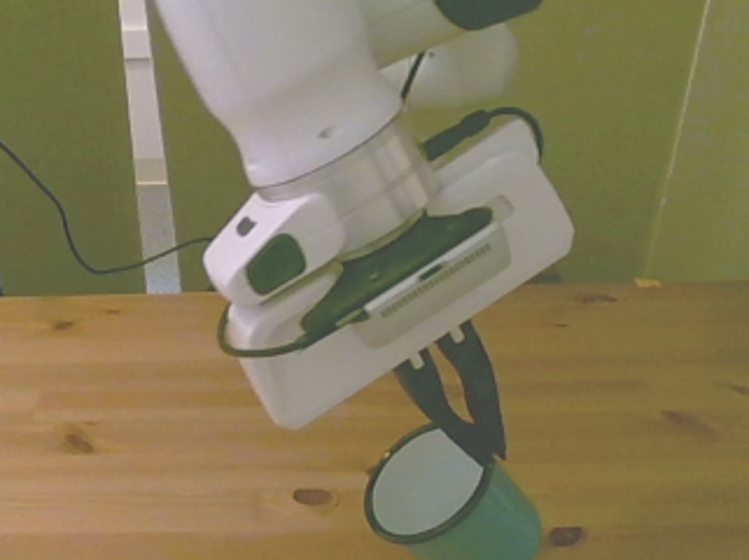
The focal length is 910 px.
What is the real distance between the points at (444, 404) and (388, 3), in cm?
22.3
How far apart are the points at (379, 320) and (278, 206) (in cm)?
8.7
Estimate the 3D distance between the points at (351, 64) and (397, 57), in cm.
7.9
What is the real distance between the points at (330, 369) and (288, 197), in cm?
10.1
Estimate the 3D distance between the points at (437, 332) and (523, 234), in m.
0.07
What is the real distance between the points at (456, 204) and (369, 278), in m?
0.06
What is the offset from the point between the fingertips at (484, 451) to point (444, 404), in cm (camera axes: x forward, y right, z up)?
-3.2, -3.1, 3.0
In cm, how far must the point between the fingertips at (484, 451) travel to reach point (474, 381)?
5.6
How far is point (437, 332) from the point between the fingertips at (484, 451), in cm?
9.5
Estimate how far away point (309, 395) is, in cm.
50.2
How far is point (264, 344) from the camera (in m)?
0.48
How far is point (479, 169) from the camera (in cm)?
48.2
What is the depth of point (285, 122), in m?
0.43
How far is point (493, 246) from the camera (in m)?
0.50
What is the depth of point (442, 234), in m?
0.49
